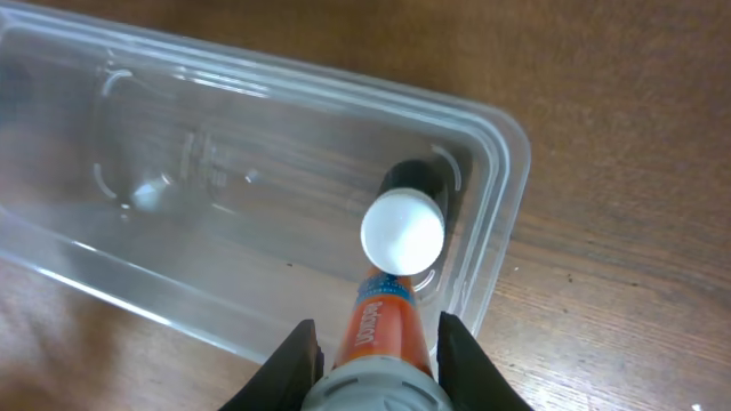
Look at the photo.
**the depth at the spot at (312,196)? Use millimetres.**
262

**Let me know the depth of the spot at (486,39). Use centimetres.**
22.5

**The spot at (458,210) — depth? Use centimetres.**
23.9

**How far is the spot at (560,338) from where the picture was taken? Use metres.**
0.233

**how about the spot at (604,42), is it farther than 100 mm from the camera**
Yes.

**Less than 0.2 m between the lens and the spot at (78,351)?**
No.

